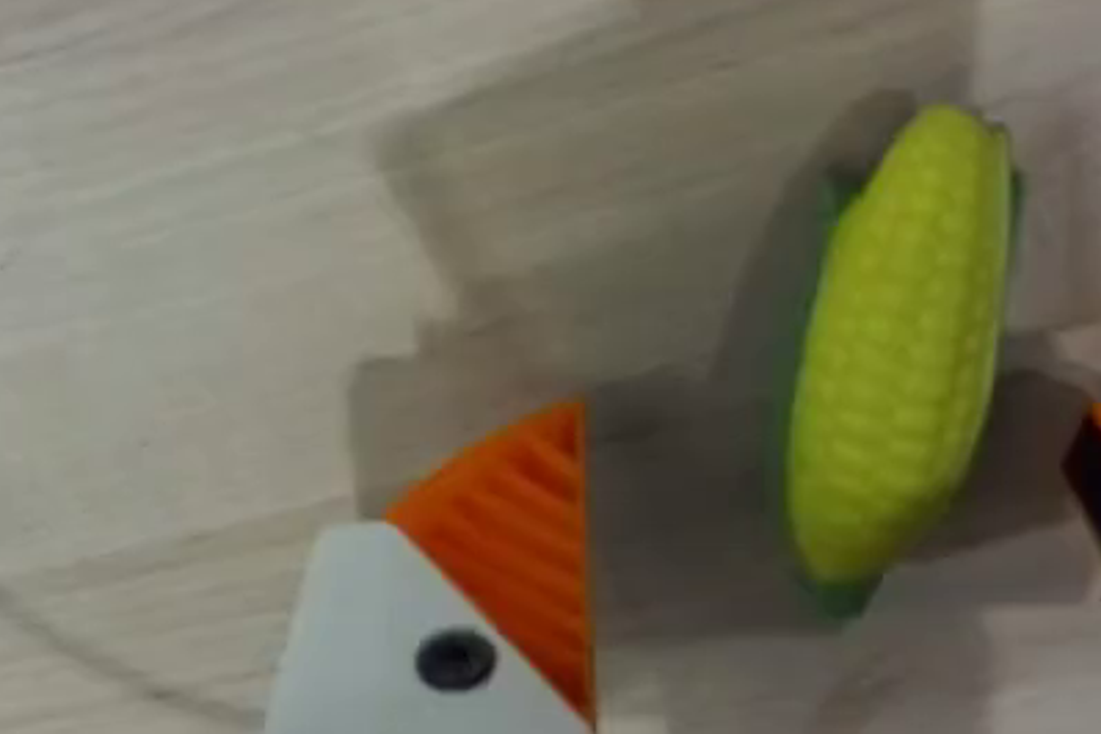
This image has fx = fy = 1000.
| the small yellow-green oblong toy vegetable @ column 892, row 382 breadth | 1.2 in |
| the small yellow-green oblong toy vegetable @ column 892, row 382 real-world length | 3.7 in |
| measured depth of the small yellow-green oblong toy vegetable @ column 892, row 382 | 6.3 in |
